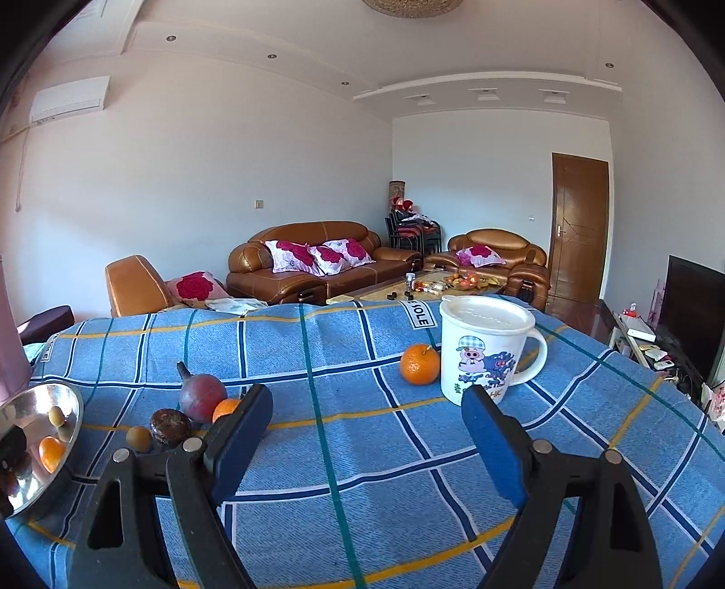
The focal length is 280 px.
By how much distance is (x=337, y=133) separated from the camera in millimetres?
3203

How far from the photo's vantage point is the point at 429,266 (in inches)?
130.29

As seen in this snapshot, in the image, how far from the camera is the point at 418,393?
0.292 meters

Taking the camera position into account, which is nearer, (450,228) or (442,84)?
(442,84)

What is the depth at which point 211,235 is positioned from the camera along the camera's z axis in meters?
2.273

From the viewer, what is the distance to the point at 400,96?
3144 mm

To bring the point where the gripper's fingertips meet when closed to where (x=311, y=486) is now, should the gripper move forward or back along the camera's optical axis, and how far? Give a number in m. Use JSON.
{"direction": "forward", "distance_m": 0.045}

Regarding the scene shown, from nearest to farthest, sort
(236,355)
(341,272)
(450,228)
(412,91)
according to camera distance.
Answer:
(236,355)
(341,272)
(412,91)
(450,228)

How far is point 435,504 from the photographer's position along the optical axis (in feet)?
0.515

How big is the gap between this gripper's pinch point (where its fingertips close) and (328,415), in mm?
146

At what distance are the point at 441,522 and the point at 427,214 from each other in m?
4.452

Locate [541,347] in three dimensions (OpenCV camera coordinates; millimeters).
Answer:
(190, 39, 257)

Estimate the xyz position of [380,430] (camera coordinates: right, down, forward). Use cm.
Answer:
(1.3, 10.7, 23.7)

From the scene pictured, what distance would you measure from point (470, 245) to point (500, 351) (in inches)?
143.15

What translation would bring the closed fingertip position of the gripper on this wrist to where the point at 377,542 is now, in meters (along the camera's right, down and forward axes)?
(0.006, 0.107, 0.000)

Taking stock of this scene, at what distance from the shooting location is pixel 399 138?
13.273 ft

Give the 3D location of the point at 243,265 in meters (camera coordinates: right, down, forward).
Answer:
(-1.106, -0.420, 2.330)

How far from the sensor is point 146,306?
93.4 cm

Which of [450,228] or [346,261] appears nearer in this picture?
[346,261]

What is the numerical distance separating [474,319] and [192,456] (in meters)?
0.246

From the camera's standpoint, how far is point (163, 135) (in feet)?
5.189

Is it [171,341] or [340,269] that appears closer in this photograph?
[171,341]

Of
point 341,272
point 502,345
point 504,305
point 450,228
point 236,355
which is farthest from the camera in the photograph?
point 450,228

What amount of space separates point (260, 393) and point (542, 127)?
460.4 centimetres

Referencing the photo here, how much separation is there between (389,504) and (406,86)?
13.659 feet

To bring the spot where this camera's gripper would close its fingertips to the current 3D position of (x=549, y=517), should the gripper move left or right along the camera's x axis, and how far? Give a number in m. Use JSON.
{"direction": "right", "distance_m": 0.045}

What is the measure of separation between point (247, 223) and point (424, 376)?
276.9 cm
